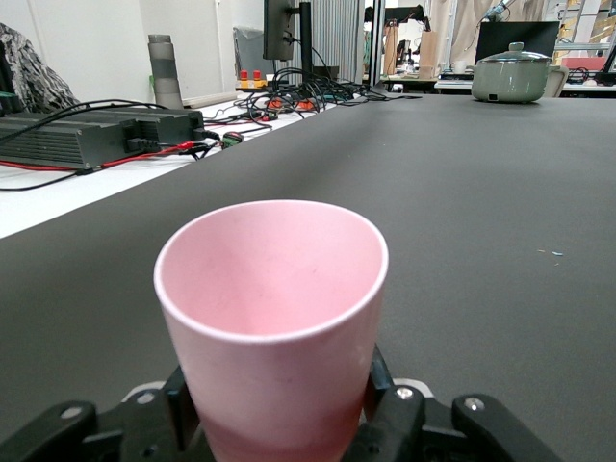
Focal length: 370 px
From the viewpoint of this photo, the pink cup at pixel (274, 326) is 0.158 meters away.
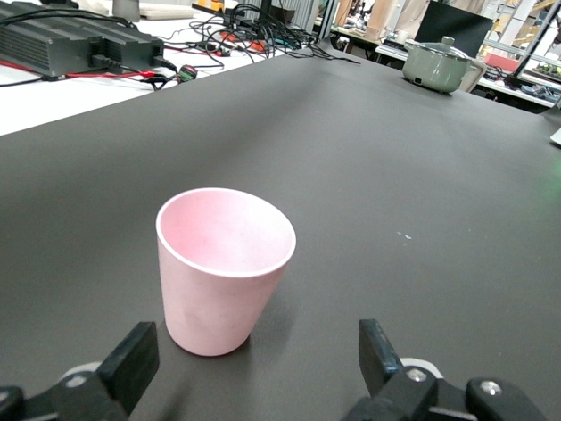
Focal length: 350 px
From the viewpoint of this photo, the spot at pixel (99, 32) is 0.605 meters away.
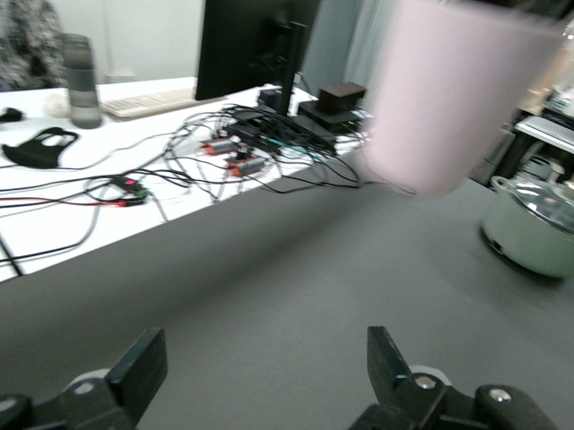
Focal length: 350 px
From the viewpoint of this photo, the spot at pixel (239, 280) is 0.612 meters away.
